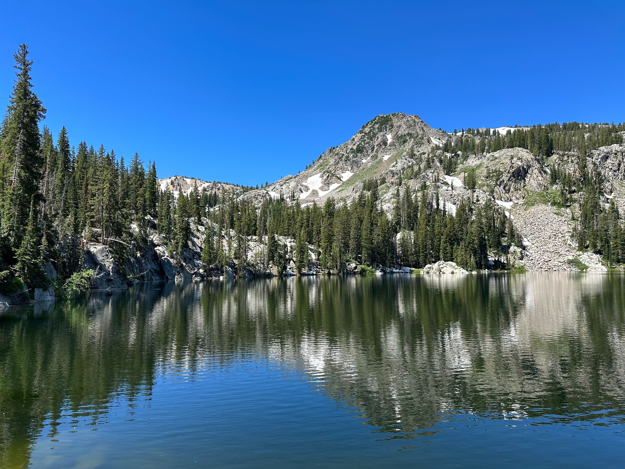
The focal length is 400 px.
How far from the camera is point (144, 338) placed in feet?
129

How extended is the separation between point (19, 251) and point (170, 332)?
30145 millimetres

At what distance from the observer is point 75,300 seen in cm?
6950

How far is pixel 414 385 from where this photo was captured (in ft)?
82.5

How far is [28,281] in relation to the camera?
6091 centimetres

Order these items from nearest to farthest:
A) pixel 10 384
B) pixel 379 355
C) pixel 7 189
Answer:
pixel 10 384
pixel 379 355
pixel 7 189

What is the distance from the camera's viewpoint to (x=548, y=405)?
2155 centimetres

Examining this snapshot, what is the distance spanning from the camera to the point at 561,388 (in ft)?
79.6

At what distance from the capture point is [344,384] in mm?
25562

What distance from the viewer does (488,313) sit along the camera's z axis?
54.3 meters

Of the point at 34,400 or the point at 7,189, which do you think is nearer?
the point at 34,400

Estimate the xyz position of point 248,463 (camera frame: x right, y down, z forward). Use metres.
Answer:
(-2.49, 8.85, 15.38)

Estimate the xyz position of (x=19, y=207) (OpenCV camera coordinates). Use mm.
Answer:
(-44104, -4005, 59844)

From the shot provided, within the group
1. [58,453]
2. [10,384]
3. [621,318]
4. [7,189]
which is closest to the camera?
[58,453]

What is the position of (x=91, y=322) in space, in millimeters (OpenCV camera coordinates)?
(-26306, 10487, 47188)

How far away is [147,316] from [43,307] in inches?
751

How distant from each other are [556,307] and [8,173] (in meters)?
93.4

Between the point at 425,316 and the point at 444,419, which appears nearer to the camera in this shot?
the point at 444,419

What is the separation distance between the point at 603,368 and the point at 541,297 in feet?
162

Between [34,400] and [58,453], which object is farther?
[34,400]

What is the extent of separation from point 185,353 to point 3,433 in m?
16.3

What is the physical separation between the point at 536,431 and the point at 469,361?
1229 cm

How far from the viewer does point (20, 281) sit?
194 ft
